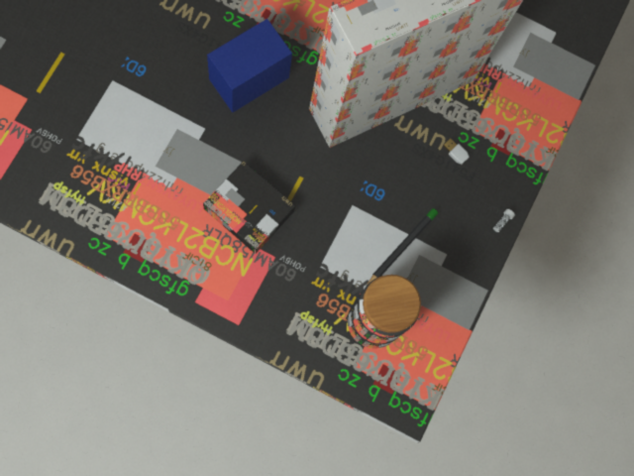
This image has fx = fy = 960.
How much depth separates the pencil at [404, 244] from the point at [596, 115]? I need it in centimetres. Roughly 89.3 cm farther from the camera.
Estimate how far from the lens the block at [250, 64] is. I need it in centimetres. About 110.0 cm.
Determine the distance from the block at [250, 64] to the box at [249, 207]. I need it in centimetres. 16.4 cm or so.
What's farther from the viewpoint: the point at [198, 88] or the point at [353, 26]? The point at [198, 88] is further.
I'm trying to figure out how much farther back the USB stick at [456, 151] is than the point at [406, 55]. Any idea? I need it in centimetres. Something like 19.8 cm.
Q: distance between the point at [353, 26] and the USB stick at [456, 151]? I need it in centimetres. Around 31.1 cm, point to point.
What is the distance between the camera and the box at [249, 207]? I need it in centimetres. I'd estimate 111.1 cm.
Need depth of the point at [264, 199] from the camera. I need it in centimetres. The point at [264, 199] sits about 111.4 cm away.
